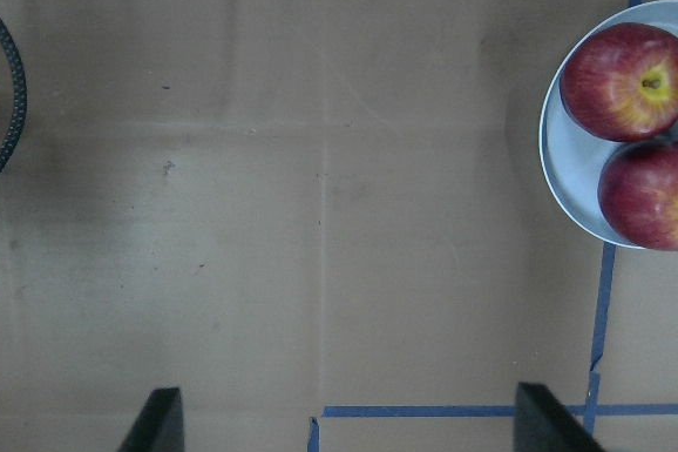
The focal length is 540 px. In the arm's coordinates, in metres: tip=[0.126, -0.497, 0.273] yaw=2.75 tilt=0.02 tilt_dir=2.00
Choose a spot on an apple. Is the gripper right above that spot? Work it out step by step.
Apple: pixel (619, 79)
Where the gripper would land: (317, 235)
Offset right in the picture: about 0.191 m
Offset up in the picture: about 0.109 m
Picture right, in the arm's axes = (cos(yaw), sin(yaw)) = (cos(2.75), sin(2.75)) = (-0.924, 0.382)
Picture up, in the arm's axes = (-sin(yaw), cos(yaw)) = (-0.382, -0.924)
Move = offset right * picture right + offset up * picture up = 0.191 * (-0.924, 0.382) + 0.109 * (-0.382, -0.924) = (-0.218, -0.028) m
Goal = tip + move = (0.126, -0.497) + (-0.218, -0.028) = (-0.092, -0.525) m
Length of the move = sqrt((-0.218)^2 + (-0.028)^2) = 0.220 m
Lined up (within 0.02 m)? 0.220 >= 0.02, so no
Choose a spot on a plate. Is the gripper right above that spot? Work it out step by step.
Plate: pixel (575, 155)
Where the gripper would land: (317, 235)
Offset right in the picture: about 0.196 m
Offset up in the picture: about 0.059 m
Picture right, in the arm's axes = (cos(yaw), sin(yaw)) = (cos(2.75), sin(2.75)) = (-0.924, 0.382)
Picture up, in the arm's axes = (-sin(yaw), cos(yaw)) = (-0.382, -0.924)
Move = offset right * picture right + offset up * picture up = 0.196 * (-0.924, 0.382) + 0.059 * (-0.382, -0.924) = (-0.204, 0.020) m
Goal = tip + move = (0.126, -0.497) + (-0.204, 0.020) = (-0.078, -0.477) m
Length of the move = sqrt((-0.204)^2 + 0.020^2) = 0.205 m
Lined up (within 0.02 m)? 0.205 >= 0.02, so no
